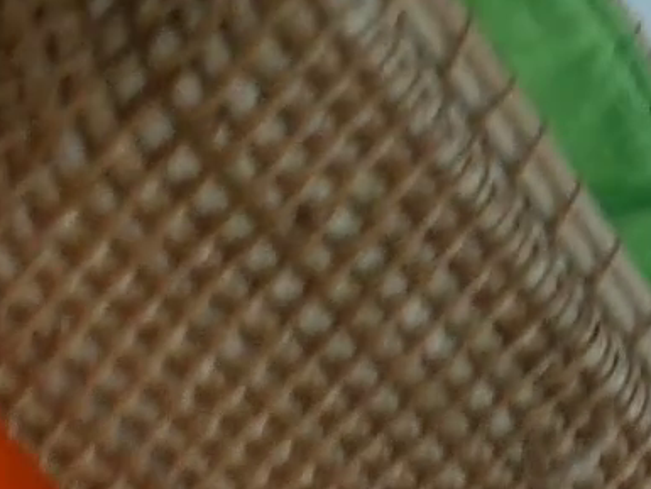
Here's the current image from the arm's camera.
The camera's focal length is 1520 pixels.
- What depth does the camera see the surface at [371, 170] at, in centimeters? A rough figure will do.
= 25
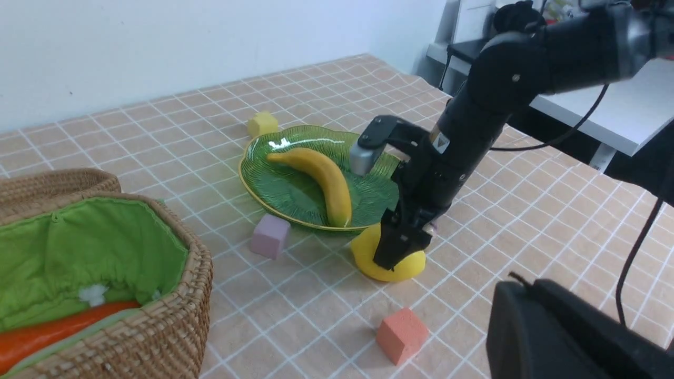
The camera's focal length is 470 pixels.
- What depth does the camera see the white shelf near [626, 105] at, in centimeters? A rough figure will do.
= 124
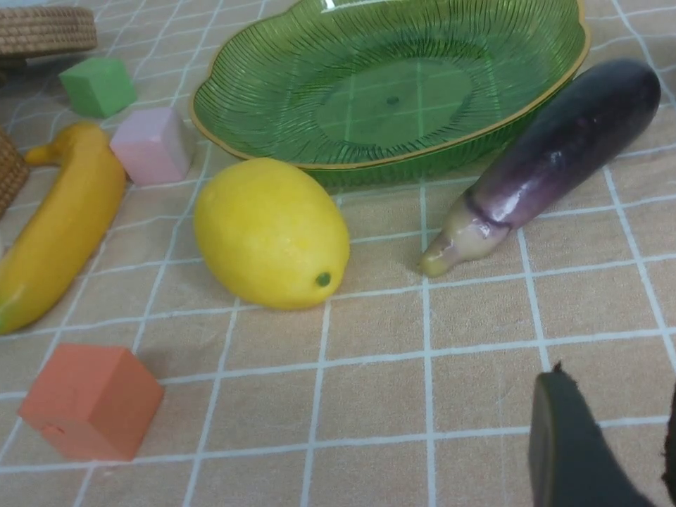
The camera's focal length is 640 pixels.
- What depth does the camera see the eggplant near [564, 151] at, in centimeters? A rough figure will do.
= 29
